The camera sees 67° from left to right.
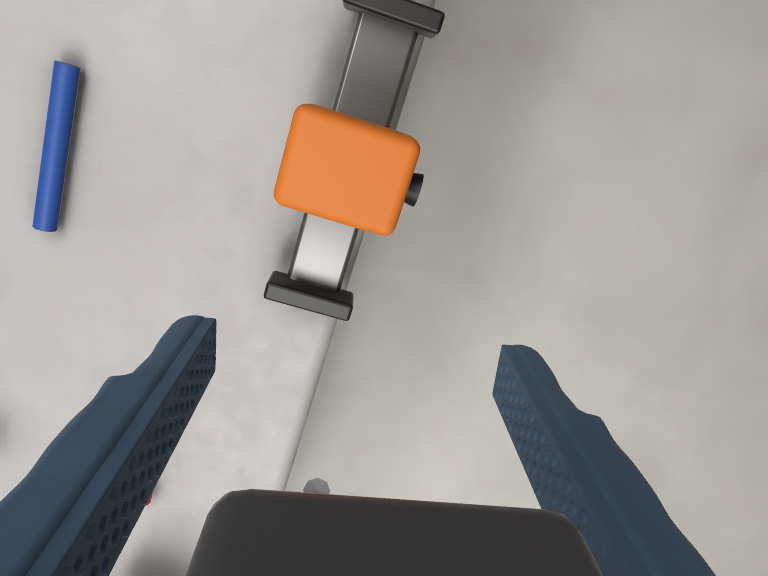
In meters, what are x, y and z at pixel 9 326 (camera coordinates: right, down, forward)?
(-0.326, 0.034, 0.503)

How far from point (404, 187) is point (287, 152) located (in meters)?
0.079

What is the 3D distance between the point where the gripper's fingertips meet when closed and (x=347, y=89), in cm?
30.5

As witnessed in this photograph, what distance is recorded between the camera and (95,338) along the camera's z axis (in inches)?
20.03

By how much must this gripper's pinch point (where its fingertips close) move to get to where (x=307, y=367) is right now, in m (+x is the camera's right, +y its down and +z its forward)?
(-0.062, 0.052, 0.357)

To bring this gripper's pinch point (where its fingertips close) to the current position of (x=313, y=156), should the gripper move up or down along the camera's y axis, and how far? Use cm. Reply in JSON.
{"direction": "up", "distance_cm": 10.4}

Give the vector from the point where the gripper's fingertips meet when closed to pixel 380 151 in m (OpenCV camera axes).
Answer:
(0.005, -0.107, 0.202)

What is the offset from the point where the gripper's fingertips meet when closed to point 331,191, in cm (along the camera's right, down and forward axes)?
(-2.7, -8.3, 20.9)

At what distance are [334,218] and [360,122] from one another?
6.4cm

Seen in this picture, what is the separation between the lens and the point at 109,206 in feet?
1.554

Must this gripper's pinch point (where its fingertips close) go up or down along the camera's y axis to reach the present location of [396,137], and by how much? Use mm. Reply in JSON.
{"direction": "up", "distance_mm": 116}

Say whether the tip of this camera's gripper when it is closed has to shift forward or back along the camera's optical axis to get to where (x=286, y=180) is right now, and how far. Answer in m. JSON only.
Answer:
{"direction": "forward", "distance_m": 0.206}

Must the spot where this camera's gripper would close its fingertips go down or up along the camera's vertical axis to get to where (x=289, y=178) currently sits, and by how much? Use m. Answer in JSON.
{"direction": "up", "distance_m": 0.091}

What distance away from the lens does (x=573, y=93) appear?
3.956 ft

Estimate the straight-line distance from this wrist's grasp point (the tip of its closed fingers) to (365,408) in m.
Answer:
1.283

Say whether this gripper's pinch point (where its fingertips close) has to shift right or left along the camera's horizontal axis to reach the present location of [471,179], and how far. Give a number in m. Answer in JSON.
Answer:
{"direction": "right", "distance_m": 0.197}

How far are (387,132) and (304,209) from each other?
73mm

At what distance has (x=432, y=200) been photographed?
4.152 feet

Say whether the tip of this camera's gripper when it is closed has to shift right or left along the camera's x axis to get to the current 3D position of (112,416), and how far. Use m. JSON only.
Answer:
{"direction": "left", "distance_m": 0.044}

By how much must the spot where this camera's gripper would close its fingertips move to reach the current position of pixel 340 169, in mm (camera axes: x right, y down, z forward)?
(-21, -96, 205)
